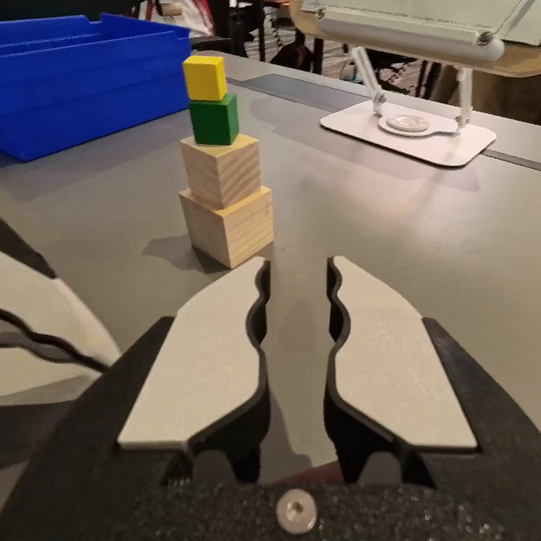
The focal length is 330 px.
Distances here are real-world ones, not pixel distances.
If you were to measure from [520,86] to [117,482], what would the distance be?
178.7 cm

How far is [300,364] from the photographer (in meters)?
0.20

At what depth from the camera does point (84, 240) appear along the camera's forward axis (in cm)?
30.4

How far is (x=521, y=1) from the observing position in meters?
0.29

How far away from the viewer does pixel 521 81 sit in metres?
1.27

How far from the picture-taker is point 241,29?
277.6 cm

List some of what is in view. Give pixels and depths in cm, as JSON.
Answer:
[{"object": "grey table", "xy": [459, 275], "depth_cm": 25.6}, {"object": "large wooden cube", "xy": [231, 228], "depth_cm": 24.9}, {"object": "yellow cube", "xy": [205, 78], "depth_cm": 20.9}, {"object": "green cube", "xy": [214, 118], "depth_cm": 22.0}, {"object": "medium wooden cube", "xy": [222, 169], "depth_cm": 22.6}, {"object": "white stand", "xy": [408, 131], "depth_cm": 46.2}]

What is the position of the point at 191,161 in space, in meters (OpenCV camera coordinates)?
(-0.054, -0.075, 0.240)

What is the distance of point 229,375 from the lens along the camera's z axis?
0.08 m

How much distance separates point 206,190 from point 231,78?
569 millimetres

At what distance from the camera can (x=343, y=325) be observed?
90mm

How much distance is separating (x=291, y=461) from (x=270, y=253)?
0.17m

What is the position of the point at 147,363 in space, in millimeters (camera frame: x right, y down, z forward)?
(-29, 23, 80)

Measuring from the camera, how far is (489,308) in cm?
22.8
